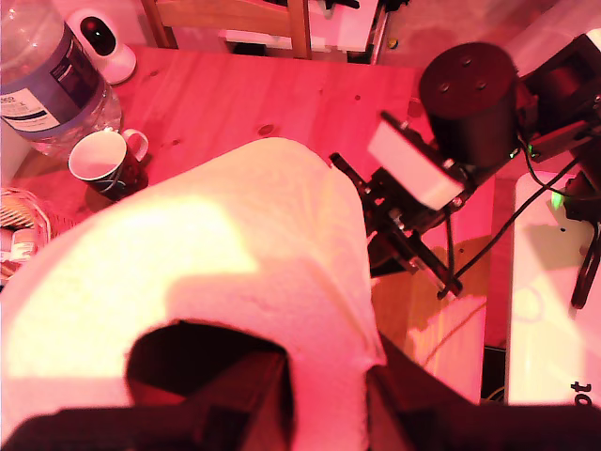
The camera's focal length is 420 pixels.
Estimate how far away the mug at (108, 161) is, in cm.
59.7
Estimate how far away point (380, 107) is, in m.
0.665
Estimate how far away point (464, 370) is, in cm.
48.0
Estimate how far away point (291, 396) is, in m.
0.098
